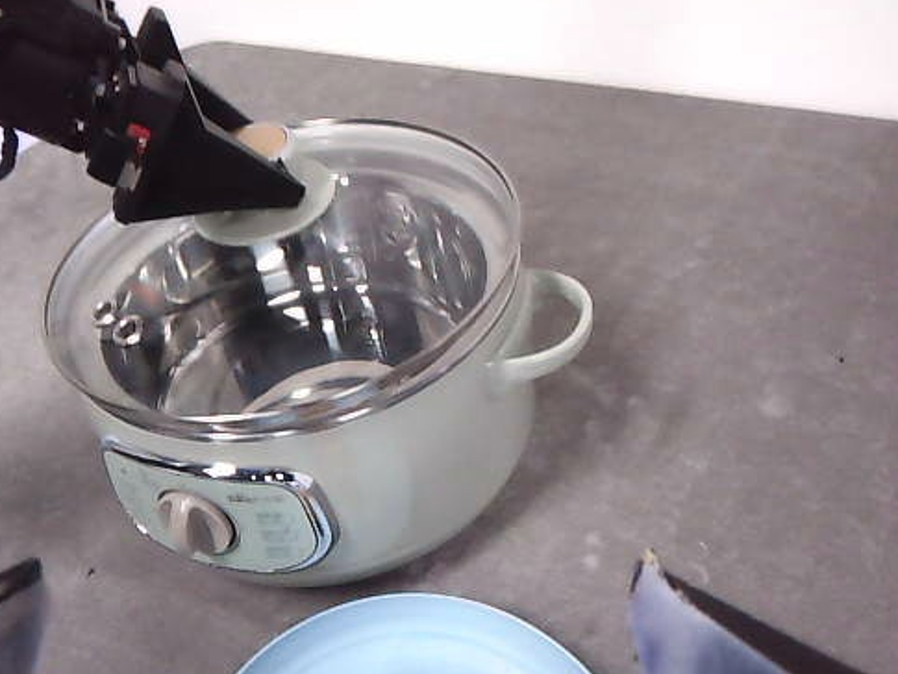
**Relative to the TCP, is the knob off to the right? Answer yes or no.**
no

**Say the depth of the knob. Answer in a sentence.**
It's 383 mm away.

**Give me the side offset to the wide matte light blue plate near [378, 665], measured from the fingertips. Reply in plain English.**
18 mm to the right to line up with the wide matte light blue plate.

